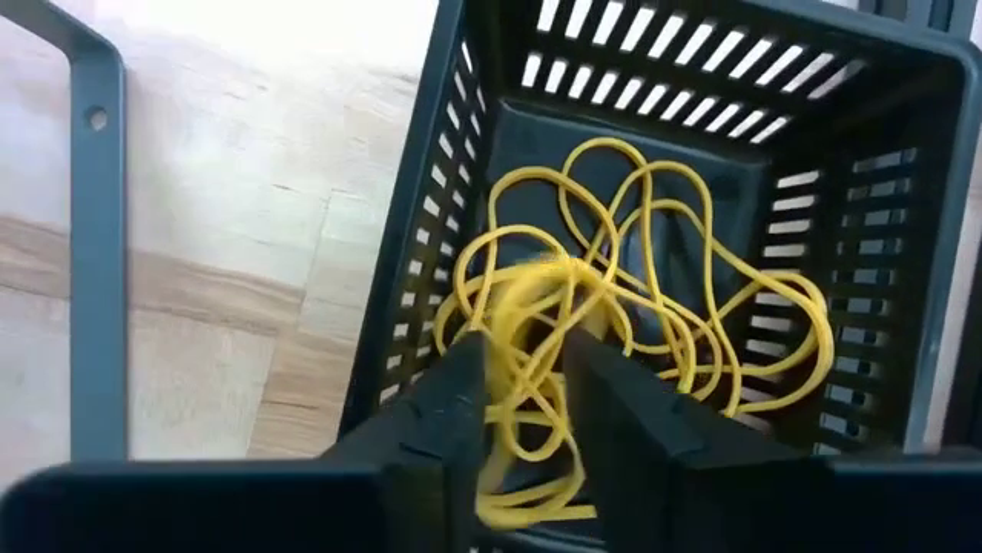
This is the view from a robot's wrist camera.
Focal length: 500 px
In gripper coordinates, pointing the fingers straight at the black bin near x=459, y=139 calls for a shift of 1.7 cm left and 4.4 cm up.
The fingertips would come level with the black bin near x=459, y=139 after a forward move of 2.8 cm.
